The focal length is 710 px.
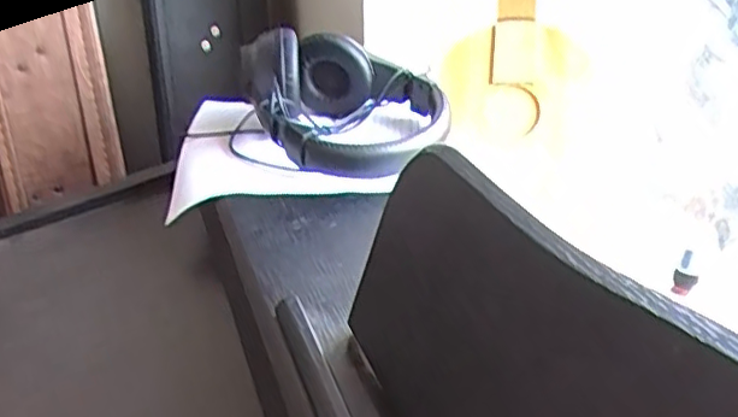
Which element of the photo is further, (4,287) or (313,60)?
(313,60)

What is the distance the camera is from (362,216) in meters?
0.528

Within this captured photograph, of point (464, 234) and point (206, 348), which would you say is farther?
point (206, 348)

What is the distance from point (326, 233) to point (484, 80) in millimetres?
282

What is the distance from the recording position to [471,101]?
718 millimetres

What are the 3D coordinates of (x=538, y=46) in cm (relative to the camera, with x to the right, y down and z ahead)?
(16.6, -15.8, 69.9)

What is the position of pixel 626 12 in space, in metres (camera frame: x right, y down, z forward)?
(0.247, -0.187, 0.683)

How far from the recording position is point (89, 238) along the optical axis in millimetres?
707

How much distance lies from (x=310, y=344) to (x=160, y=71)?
0.826m

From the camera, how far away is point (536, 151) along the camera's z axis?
2.302ft

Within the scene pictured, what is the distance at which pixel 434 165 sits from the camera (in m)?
0.348

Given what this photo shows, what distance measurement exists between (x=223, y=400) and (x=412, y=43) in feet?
1.984

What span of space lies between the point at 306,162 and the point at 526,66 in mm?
252

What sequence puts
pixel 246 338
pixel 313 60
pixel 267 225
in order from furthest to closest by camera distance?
pixel 313 60, pixel 267 225, pixel 246 338

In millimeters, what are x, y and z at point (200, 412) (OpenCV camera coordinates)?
(-114, 137, 482)

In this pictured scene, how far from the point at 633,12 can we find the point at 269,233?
0.417 meters

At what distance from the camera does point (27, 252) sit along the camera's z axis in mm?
692

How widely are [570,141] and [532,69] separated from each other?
80 mm

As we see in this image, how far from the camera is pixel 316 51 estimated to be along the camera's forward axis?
731mm

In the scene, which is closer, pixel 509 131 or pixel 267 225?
pixel 267 225

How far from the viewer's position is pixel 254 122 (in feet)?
2.461

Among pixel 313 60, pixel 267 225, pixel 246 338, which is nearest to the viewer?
pixel 246 338

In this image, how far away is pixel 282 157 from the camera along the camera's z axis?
2.327ft
